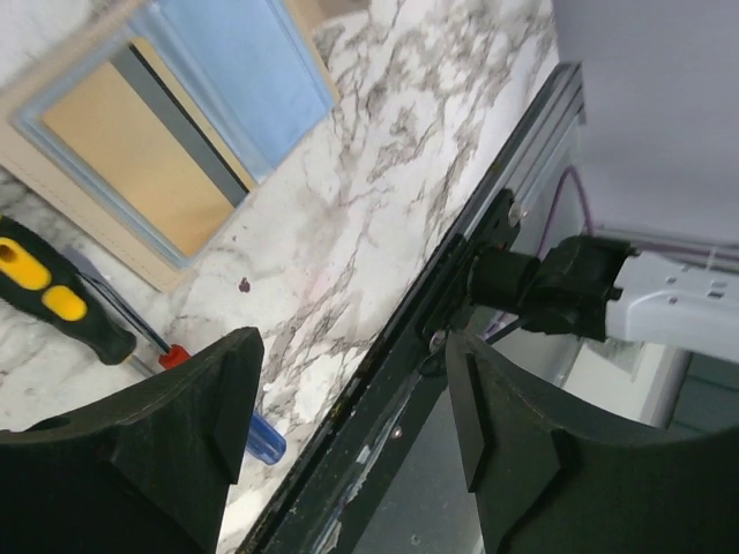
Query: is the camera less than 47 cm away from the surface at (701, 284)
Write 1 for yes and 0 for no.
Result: 1
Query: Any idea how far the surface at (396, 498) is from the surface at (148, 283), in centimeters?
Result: 37.4 cm
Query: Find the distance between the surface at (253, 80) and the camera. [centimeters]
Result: 23.1 cm
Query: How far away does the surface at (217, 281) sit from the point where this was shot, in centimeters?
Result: 25.6 cm
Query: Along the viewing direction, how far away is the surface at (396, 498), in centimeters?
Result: 48.5 cm
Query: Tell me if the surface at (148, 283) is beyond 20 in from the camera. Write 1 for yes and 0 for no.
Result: 0
